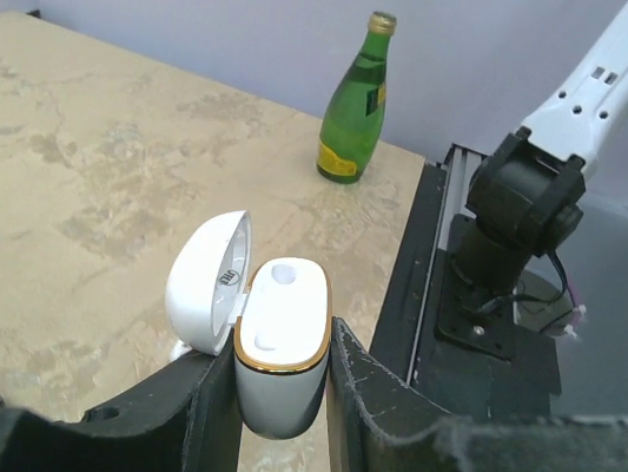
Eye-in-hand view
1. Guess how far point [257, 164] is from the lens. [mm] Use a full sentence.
In this image, the depth of point [257, 164] is roughly 555 millimetres.
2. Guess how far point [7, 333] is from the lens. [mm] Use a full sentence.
In this image, the depth of point [7, 333] is roughly 319 millimetres.
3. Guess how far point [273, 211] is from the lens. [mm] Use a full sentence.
In this image, the depth of point [273, 211] is roughly 493 millimetres.
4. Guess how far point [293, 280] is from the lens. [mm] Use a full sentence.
In this image, the depth of point [293, 280] is roughly 131 millimetres.
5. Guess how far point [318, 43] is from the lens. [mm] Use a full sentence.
In this image, the depth of point [318, 43] is roughly 676 millimetres.
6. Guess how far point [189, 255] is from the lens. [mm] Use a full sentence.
In this image, the depth of point [189, 255] is roughly 106 millimetres.
